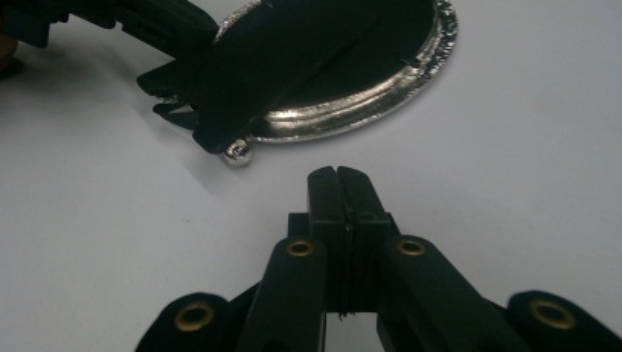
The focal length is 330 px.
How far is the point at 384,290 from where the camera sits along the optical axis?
6.8 centimetres

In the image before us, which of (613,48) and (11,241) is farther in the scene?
(613,48)

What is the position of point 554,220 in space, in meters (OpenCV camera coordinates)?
(0.094, 0.017, 0.129)

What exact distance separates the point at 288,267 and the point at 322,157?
9.4cm

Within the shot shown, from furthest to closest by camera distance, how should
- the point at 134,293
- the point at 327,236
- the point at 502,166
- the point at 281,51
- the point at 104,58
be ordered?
the point at 104,58
the point at 281,51
the point at 502,166
the point at 134,293
the point at 327,236

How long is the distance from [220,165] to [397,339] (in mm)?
108

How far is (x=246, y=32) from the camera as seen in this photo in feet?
0.60

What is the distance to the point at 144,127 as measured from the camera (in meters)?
0.16

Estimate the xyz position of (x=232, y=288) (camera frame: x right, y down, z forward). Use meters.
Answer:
(-0.028, 0.040, 0.118)

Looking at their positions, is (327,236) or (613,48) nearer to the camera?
(327,236)

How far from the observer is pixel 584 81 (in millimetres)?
171

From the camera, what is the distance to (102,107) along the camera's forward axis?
17.0 centimetres

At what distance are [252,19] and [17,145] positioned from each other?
137 millimetres

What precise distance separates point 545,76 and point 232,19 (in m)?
0.18

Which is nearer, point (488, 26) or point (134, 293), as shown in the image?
point (134, 293)

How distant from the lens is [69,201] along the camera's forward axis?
5.47 inches

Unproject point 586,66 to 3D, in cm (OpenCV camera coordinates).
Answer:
(14.8, -5.9, 17.8)

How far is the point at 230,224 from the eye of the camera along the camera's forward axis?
13.2 centimetres

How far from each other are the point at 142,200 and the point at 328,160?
81 mm

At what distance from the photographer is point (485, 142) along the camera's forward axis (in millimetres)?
151

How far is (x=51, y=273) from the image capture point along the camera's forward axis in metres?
0.12

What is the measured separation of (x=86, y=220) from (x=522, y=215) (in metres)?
0.17

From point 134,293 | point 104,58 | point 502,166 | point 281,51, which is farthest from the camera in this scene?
point 104,58
